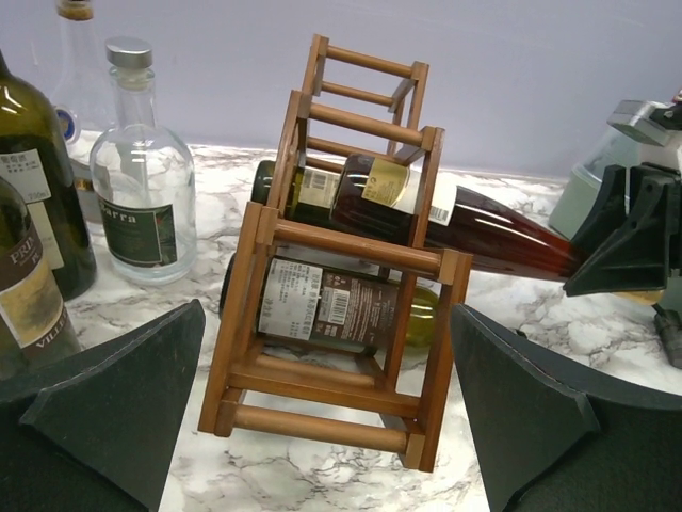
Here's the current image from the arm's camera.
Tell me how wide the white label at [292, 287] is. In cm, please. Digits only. 4.5
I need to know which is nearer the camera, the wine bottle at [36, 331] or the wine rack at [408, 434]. wine rack
